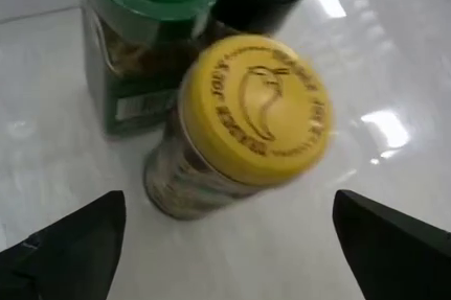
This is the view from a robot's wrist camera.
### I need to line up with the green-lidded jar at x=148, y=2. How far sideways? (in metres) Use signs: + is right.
-0.027

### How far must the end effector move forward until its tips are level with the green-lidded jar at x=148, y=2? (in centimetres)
1.6

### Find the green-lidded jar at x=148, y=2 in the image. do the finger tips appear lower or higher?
lower

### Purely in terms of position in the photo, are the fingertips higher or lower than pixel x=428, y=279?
higher

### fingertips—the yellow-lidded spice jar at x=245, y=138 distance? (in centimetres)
2.6

